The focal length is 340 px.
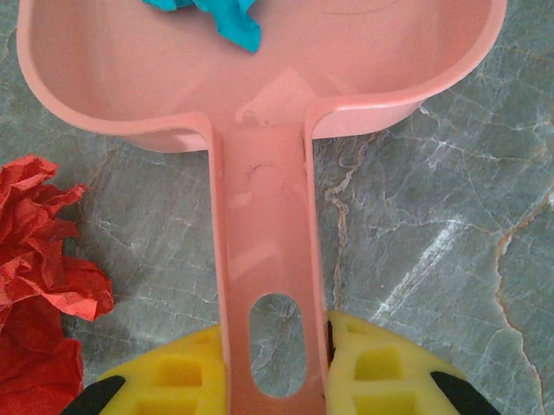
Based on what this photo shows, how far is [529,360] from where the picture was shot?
12.8 cm

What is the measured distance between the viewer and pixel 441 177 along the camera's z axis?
128 mm

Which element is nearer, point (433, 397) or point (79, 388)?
point (433, 397)

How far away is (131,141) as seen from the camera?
95mm

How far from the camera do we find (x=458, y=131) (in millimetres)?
127

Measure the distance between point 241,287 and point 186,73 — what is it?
83 mm

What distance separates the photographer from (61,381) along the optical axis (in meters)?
0.118

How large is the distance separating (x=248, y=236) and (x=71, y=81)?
0.258ft

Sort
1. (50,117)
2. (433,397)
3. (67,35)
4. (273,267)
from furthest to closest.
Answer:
(50,117) → (67,35) → (273,267) → (433,397)

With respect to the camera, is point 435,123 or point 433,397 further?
point 435,123

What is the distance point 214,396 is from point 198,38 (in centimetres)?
11.6

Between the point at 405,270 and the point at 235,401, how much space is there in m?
0.082

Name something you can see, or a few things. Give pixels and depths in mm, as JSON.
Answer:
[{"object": "pink dustpan", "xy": [263, 259], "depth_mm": 86}, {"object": "blue paper scrap", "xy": [221, 19], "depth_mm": 114}]

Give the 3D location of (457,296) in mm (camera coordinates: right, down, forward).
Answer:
(70, 34, 129)

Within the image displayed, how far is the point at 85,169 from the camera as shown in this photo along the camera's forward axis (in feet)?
0.439

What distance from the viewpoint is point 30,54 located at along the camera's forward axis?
9.5 centimetres

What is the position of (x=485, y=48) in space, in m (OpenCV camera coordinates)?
(0.054, -0.041, 0.086)

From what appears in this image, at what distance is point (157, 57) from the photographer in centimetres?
12.4
